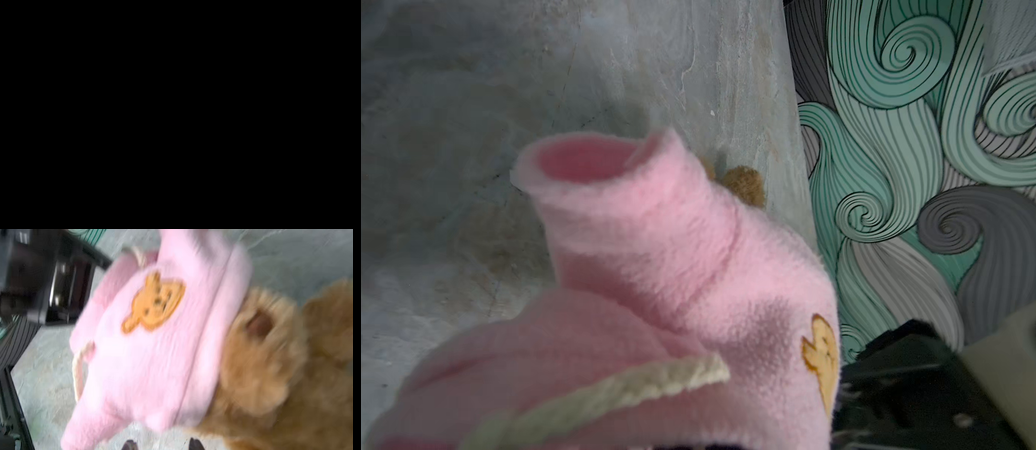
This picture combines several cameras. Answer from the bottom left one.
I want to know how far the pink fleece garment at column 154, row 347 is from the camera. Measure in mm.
Close to 110 mm.
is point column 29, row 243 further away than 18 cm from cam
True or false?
false
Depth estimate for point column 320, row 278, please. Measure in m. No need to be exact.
Close to 0.26 m.
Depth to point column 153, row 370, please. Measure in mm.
It's 110 mm away.
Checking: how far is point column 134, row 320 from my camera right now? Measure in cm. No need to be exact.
12 cm, roughly.
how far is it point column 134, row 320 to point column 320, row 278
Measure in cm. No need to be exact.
Somewhere around 24 cm.
